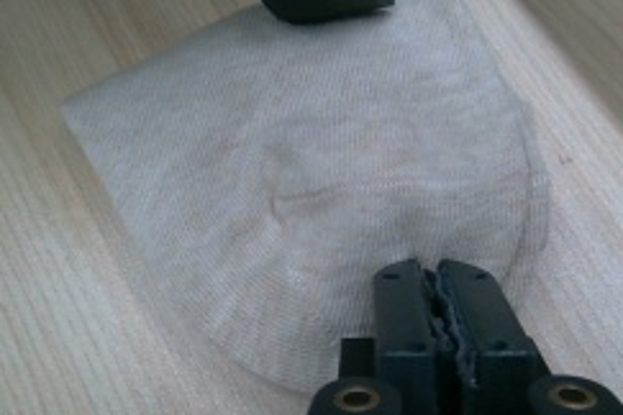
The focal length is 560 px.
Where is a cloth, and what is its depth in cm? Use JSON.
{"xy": [311, 152], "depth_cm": 9.1}
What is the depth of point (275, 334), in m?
0.088
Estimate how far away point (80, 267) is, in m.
0.121
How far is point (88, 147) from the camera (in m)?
0.120
